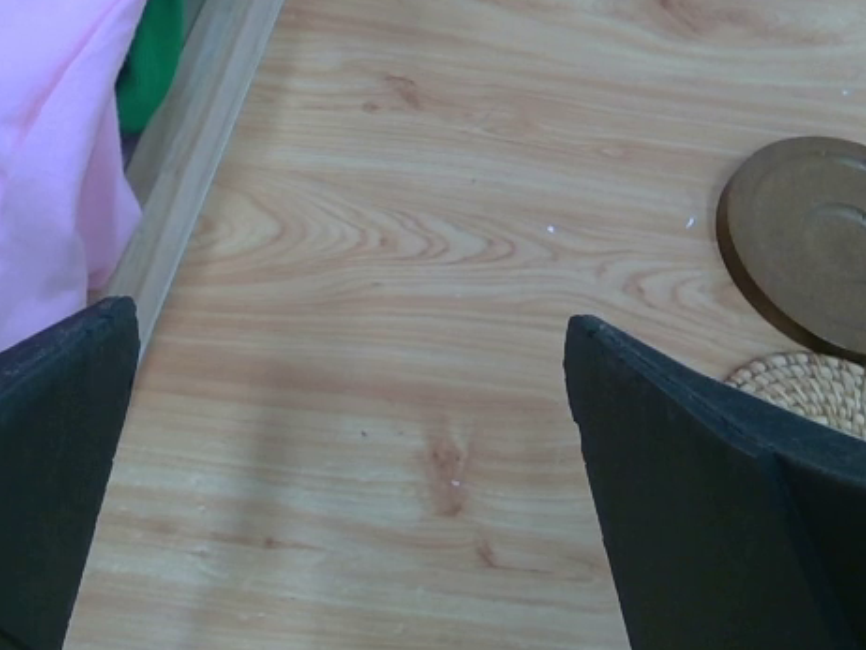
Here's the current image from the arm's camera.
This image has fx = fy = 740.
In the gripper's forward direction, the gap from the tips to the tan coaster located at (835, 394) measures 5.8 centimeters.
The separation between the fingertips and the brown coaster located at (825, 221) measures 27.4 centimeters.
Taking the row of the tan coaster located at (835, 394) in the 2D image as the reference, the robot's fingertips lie above it.
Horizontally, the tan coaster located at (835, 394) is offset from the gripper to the right.
